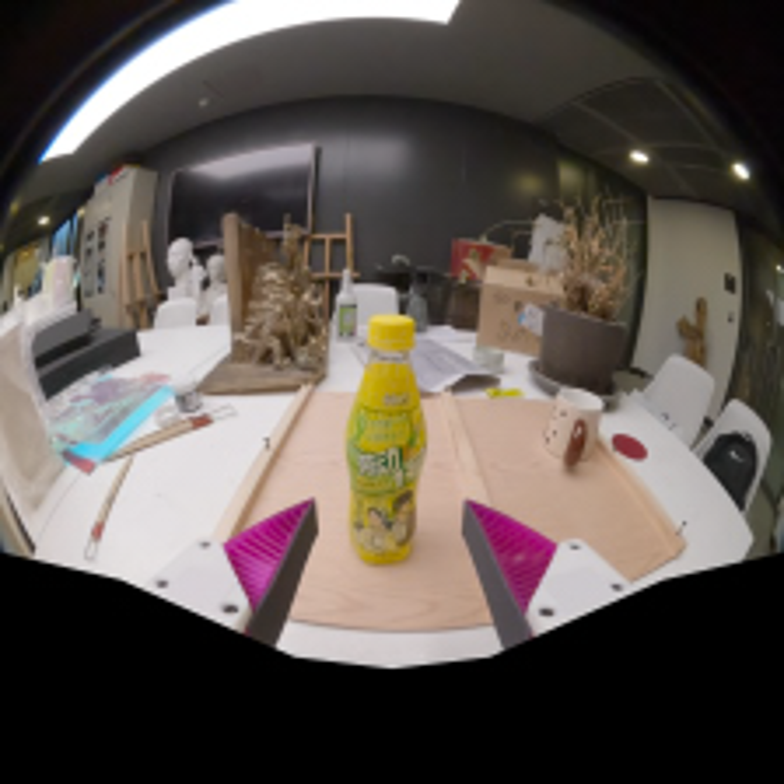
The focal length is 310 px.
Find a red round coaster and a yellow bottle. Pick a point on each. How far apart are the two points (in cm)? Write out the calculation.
Red round coaster: at (631, 446), depth ≈ 45.6 cm
Yellow bottle: at (386, 435), depth ≈ 20.4 cm
Difference across the image ≈ 48.1 cm
Depth difference = 45.6 - 20.4 = 25.2 cm
Total distance = √(difference across the image² + depth difference²) = √(48.1² + 25.2²) = 54.3 cm
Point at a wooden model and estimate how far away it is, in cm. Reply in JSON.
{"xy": [278, 323], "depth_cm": 61.3}
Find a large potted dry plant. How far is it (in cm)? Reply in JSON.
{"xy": [582, 341], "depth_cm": 57.3}
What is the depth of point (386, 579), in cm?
24.9
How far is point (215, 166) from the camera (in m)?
1.809
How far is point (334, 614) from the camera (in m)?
0.208
